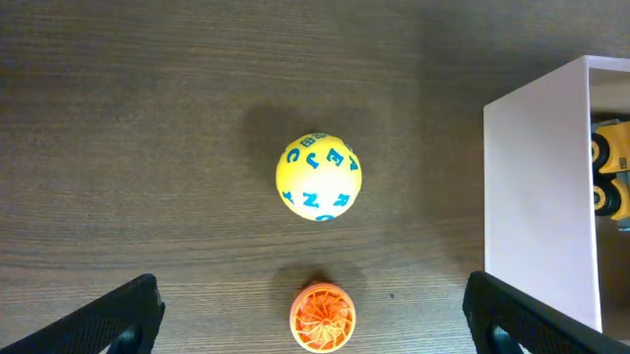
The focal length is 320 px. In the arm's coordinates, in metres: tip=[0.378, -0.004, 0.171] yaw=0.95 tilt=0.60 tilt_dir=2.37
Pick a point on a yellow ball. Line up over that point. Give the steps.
Yellow ball: pixel (318, 171)
Going straight down, the gripper lands at: (292, 246)
Error right in the image ≈ 0.013 m
Error up in the image ≈ 0.055 m
Image right, in the arm's axes = (cos(yaw), sin(yaw)) = (cos(0.95), sin(0.95)) = (0.582, 0.813)
Image up, in the arm's axes = (-sin(yaw), cos(yaw)) = (-0.813, 0.582)
Move = error right × image right + error up × image up = 0.013 × (0.582, 0.813) + 0.055 × (-0.813, 0.582) = (-0.037, 0.043) m
New position = tip + move = (0.378, -0.004) + (-0.037, 0.043) = (0.341, 0.039) m
Distance to move = √((-0.037)² + 0.043²) = 0.057 m
Already lined up (within 0.02 m)? 0.057 ≥ 0.02, so no
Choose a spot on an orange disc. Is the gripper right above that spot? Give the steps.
Orange disc: pixel (322, 318)
Going straight down, the gripper lands at: (292, 246)
Error right in the image ≈ 0.023 m
Error up in the image ≈ -0.053 m
Image right, in the arm's axes = (cos(yaw), sin(yaw)) = (cos(0.95), sin(0.95)) = (0.582, 0.813)
Image up, in the arm's axes = (-sin(yaw), cos(yaw)) = (-0.813, 0.582)
Move = error right × image right + error up × image up = 0.023 × (0.582, 0.813) + (-0.053) × (-0.813, 0.582) = (0.056, -0.012) m
New position = tip + move = (0.378, -0.004) + (0.056, -0.012) = (0.434, -0.016) m
Distance to move = √(0.056² + (-0.012)²) = 0.057 m
Lined up (within 0.02 m)? 0.057 ≥ 0.02, so no
